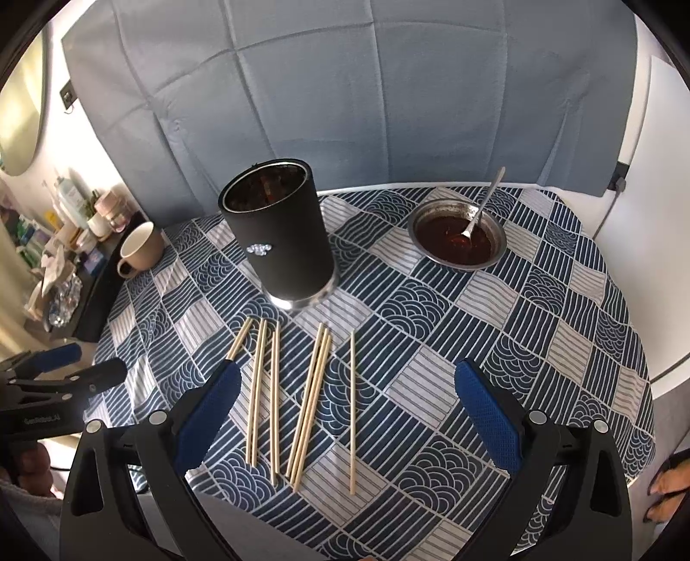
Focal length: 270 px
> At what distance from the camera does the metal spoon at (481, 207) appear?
Approx. 36.9 centimeters
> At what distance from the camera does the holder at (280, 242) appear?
Approx. 27.3 centimeters
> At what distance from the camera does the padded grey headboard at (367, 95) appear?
Approx. 33.9 centimeters
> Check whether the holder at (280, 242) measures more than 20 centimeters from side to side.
No
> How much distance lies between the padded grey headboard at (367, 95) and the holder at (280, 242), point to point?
Approx. 28.2 centimeters
